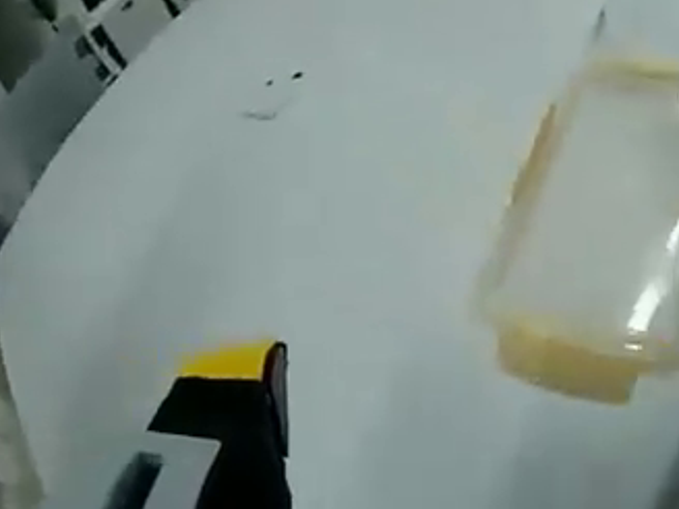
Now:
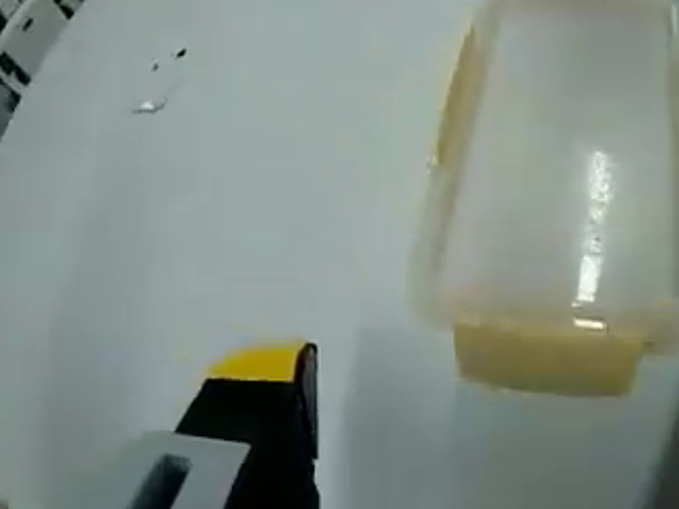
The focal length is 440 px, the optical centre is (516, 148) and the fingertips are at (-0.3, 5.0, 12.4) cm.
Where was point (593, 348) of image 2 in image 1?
[605, 362]
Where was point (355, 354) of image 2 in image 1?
[411, 354]
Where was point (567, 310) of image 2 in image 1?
[592, 330]
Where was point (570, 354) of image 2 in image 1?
[588, 366]
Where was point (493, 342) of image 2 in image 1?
[531, 348]
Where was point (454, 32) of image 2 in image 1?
[541, 95]
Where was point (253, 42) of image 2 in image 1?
[365, 77]
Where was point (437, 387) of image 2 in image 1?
[481, 388]
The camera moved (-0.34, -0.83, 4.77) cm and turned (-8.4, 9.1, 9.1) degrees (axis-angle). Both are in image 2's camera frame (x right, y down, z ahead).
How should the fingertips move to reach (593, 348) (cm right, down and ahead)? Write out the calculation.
Match in image 1: (605, 362)
Lens distortion: too large to triangulate
Depth ≈ 13.7 cm
Right of the camera ≈ 2.6 cm
Down from the camera ≈ 6.8 cm
Offset = (right, down, depth) - fingertips = (2.6, 6.8, 13.7) - (-0.3, 5.0, 12.4) = (2.9, 1.8, 1.3) cm
Is that point where the fingertips would close? maybe
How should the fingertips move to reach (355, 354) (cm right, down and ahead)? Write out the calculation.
Match in image 1: (411, 354)
Lens distortion: too large to triangulate
Depth ≈ 15.2 cm
Right of the camera ≈ -6.4 cm
Down from the camera ≈ 8.2 cm
Offset = (right, down, depth) - fingertips = (-6.4, 8.2, 15.2) - (-0.3, 5.0, 12.4) = (-6.1, 3.2, 2.8) cm
Is that point where the fingertips would close? no
